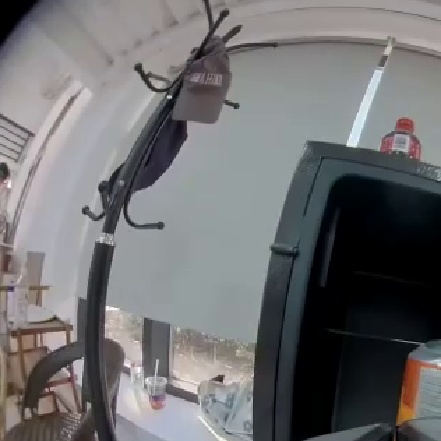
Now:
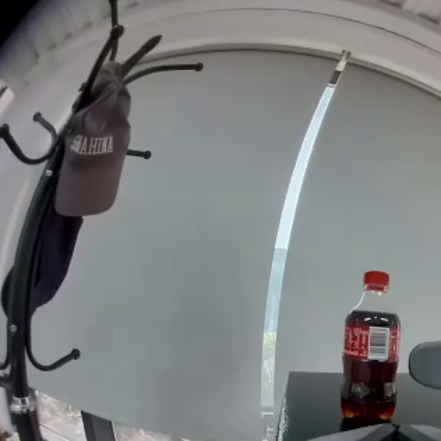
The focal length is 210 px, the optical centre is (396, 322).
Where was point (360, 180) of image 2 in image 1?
hidden
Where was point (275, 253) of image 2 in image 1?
hidden
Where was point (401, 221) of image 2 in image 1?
out of view
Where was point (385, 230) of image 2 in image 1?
hidden
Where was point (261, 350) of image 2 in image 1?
hidden
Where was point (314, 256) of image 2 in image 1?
hidden
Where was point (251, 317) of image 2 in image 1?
hidden
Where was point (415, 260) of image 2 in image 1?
out of view
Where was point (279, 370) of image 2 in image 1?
hidden
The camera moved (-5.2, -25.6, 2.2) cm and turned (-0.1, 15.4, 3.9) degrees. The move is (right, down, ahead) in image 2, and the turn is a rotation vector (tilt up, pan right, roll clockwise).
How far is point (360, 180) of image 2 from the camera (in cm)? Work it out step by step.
Match in image 1: hidden, so can't triangulate
Estimated depth ≈ 72.1 cm
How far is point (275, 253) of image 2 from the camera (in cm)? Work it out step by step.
Match in image 1: hidden, so can't triangulate
Estimated depth ≈ 60.9 cm
